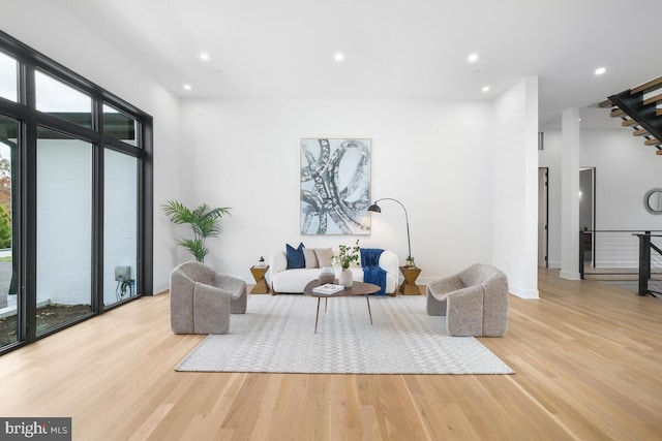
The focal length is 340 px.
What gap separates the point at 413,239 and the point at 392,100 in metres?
2.60

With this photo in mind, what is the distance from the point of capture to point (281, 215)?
6242 mm

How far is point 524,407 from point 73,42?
541 centimetres

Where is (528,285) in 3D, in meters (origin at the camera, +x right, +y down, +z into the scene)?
(3.04, 1.00, 5.20)

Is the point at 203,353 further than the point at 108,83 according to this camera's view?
No

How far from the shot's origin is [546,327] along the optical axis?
3805mm

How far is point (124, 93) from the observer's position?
4664mm

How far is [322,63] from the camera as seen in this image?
479 cm

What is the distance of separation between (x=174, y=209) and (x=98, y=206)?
1607mm

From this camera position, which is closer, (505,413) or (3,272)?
(505,413)

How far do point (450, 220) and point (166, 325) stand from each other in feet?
16.2

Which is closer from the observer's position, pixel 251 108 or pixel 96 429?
pixel 96 429

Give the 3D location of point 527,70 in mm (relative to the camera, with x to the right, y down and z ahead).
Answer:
(2898, -2217, 4992)

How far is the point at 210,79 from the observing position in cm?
536

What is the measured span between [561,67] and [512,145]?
123 cm

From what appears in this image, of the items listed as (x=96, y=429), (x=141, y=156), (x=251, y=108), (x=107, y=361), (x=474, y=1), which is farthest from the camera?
(x=251, y=108)

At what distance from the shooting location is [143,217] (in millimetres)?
5273

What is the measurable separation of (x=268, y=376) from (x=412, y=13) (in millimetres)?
3797

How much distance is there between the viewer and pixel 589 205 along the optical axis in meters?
8.69

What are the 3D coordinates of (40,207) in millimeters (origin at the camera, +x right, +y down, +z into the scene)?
(-2935, -136, 3416)

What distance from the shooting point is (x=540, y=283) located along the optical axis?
6.34m

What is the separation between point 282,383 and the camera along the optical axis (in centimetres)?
249

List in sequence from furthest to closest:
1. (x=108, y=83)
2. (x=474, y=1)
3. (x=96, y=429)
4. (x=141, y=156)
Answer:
(x=141, y=156)
(x=108, y=83)
(x=474, y=1)
(x=96, y=429)
